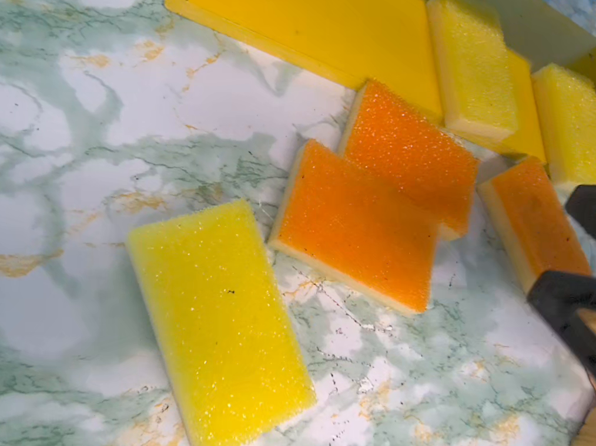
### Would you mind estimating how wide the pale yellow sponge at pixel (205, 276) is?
~7.1 centimeters.

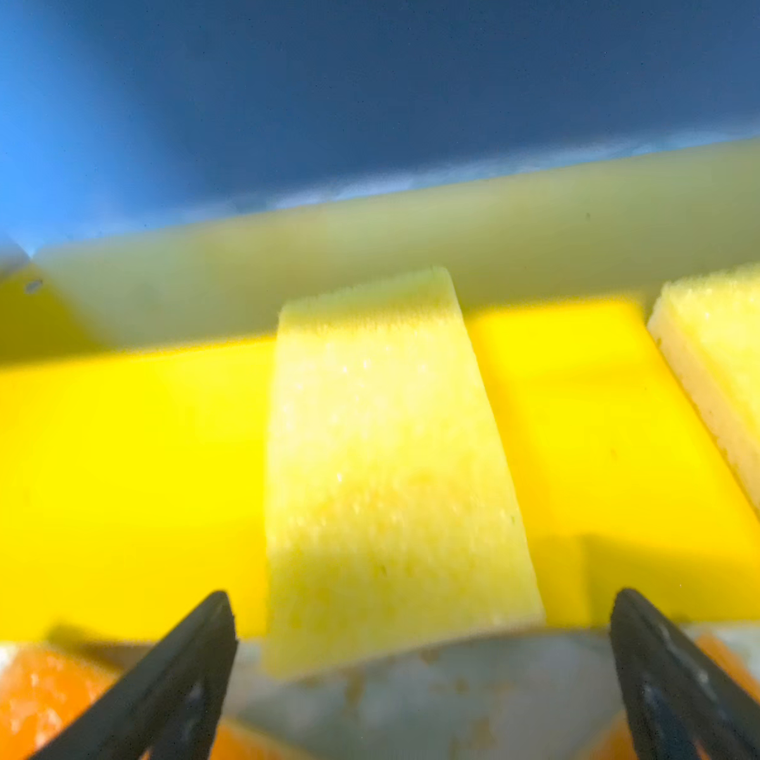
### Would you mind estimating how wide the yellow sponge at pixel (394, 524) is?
~6.9 centimeters.

